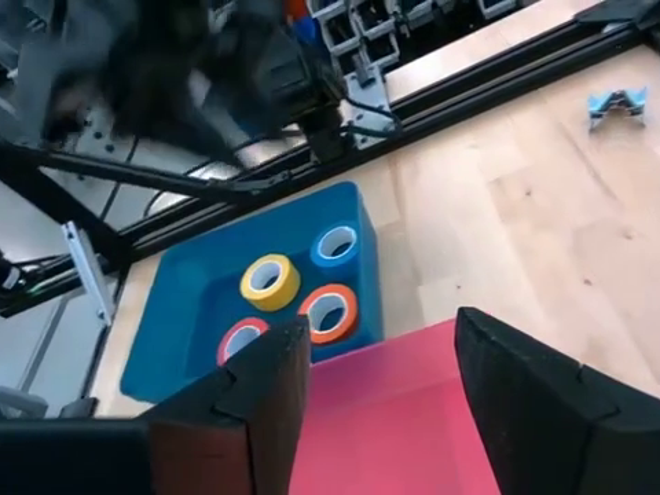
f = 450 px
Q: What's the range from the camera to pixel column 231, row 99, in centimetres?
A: Approx. 28 centimetres.
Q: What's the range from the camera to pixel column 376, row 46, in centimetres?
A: Approx. 200 centimetres.
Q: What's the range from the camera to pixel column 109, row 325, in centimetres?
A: Approx. 61 centimetres.
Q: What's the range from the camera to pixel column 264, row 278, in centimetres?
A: Approx. 49 centimetres.
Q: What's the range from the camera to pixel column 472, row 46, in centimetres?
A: Approx. 60 centimetres.
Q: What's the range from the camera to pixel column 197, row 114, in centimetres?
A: Approx. 24 centimetres.
